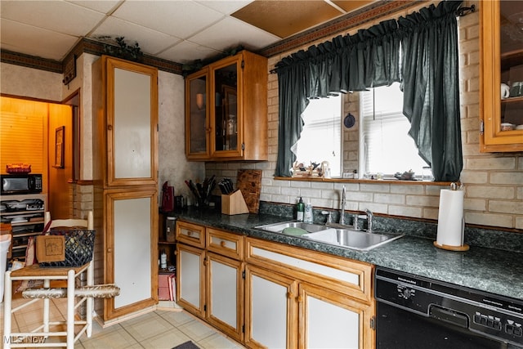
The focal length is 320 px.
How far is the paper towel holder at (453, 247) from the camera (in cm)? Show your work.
Edge pixels: (433, 245), (469, 248)
Real span ~ 19.4 cm
Span in pixels = sqrt((469 - 433)**2 + (248 - 245)**2) = 36 px
Distance from the camera = focal length * real span / span in pixels = 320 * 19.4 / 36 = 172.4 cm
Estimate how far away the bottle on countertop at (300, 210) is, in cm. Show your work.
Edge pixels: (300, 196), (300, 221)
Real span ~ 20.6 cm
Span in pixels = 221 - 196 = 25 px
Distance from the camera = focal length * real span / span in pixels = 320 * 20.6 / 25 = 263.7 cm
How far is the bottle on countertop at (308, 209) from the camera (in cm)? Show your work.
Edge pixels: (309, 199), (308, 222)
Real span ~ 19.2 cm
Span in pixels = sqrt((309 - 308)**2 + (222 - 199)**2) = 23 px
Distance from the camera = focal length * real span / span in pixels = 320 * 19.2 / 23 = 267.1 cm
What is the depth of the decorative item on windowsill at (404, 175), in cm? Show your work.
Edge pixels: (394, 176), (414, 173)
Real span ~ 14.1 cm
Span in pixels = sqrt((414 - 394)**2 + (176 - 173)**2) = 20 px
Distance from the camera = focal length * real span / span in pixels = 320 * 14.1 / 20 = 225.6 cm
